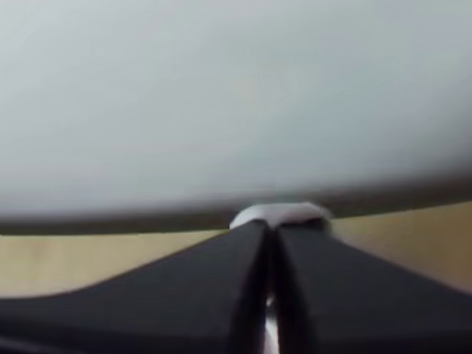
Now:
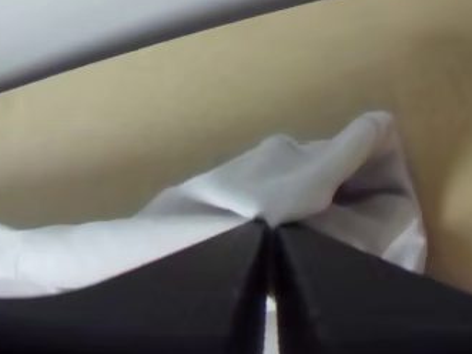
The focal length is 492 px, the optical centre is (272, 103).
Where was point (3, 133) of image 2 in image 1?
[28, 280]
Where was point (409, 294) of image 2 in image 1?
on the gripper
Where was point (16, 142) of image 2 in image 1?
[40, 294]
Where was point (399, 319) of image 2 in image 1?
on the gripper
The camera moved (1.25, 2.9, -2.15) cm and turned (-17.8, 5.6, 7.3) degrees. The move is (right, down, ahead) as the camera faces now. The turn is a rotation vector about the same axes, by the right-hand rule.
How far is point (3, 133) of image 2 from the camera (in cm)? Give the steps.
In image 1: (28, 280)
Lens distortion: too large to triangulate
Depth ~ 31.9 cm
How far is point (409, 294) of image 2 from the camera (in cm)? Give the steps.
In image 1: it moves with the camera, so can't triangulate
Depth ~ 5.6 cm
